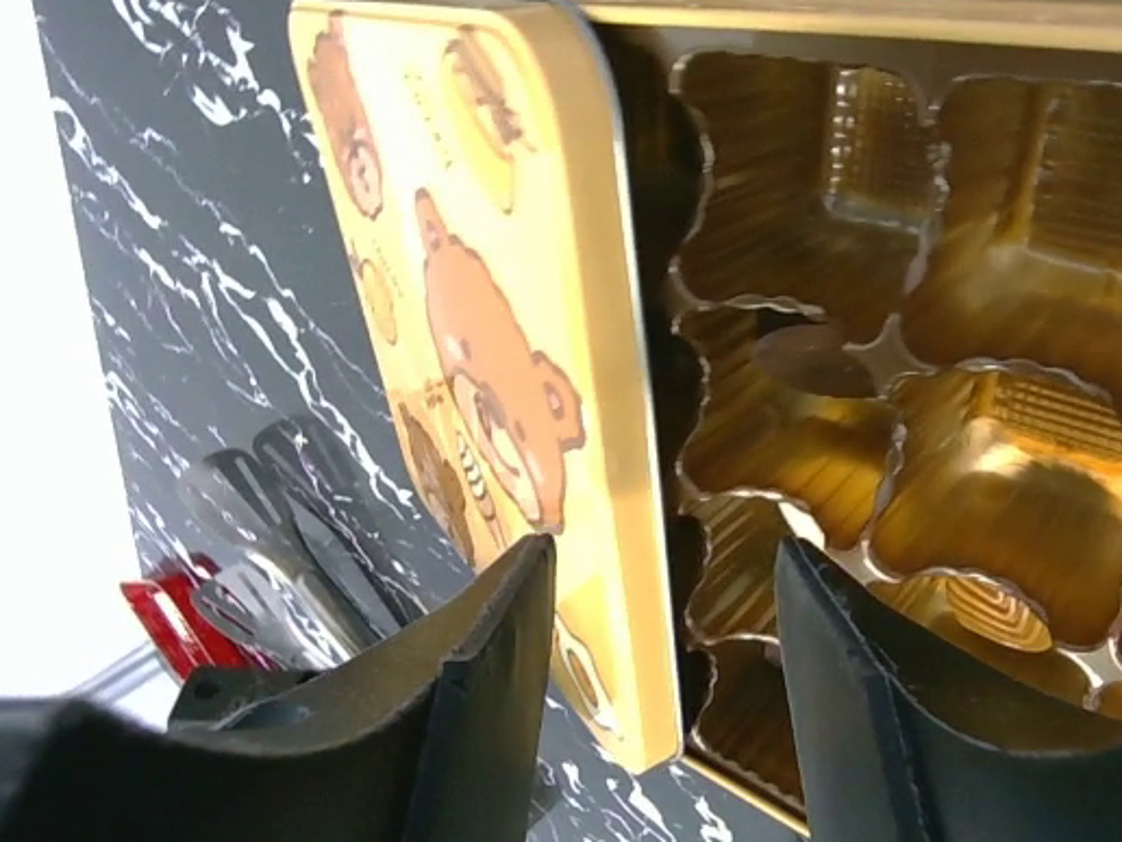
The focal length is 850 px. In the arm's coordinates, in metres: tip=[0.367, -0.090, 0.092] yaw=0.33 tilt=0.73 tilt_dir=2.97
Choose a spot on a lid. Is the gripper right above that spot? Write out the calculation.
Lid: at (459, 101)
Spot straight below the gripper: (855, 404)
Offset right in the image ~ -0.059 m
Offset up in the image ~ 0.068 m
Image right, in the arm's axes = (cos(yaw), sin(yaw)) = (cos(0.33), sin(0.33)) = (0.946, 0.324)
Image up, in the arm's axes = (-sin(yaw), cos(yaw)) = (-0.324, 0.946)
Move = offset right * image right + offset up * image up = -0.059 * (0.946, 0.324) + 0.068 * (-0.324, 0.946) = (-0.078, 0.045) m
Target = tip + move = (0.367, -0.090) + (-0.078, 0.045) = (0.289, -0.045) m
Distance to move = sqrt((-0.078)**2 + 0.045**2) = 0.090 m
Lined up (within 0.02 m)? 0.090 >= 0.02, so no
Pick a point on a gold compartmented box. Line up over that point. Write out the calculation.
Gold compartmented box: at (957, 279)
Spot straight below the gripper: (855, 404)
Offset right in the image ~ 0.028 m
Offset up in the image ~ 0.043 m
Image right, in the arm's axes = (cos(yaw), sin(yaw)) = (cos(0.33), sin(0.33)) = (0.946, 0.324)
Image up, in the arm's axes = (-sin(yaw), cos(yaw)) = (-0.324, 0.946)
Move = offset right * image right + offset up * image up = 0.028 * (0.946, 0.324) + 0.043 * (-0.324, 0.946) = (0.013, 0.050) m
Target = tip + move = (0.367, -0.090) + (0.013, 0.050) = (0.380, -0.040) m
Distance to move = sqrt(0.013**2 + 0.050**2) = 0.052 m
Already lined up (within 0.02 m)? 0.052 >= 0.02, so no
